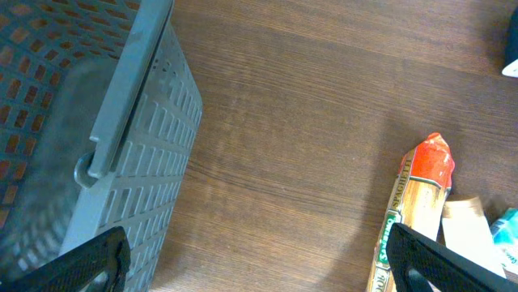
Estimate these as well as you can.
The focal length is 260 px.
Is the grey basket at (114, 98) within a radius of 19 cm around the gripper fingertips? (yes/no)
yes
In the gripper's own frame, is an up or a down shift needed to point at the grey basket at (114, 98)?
up
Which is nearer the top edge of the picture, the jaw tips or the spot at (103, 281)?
the jaw tips
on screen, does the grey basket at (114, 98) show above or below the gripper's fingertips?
above
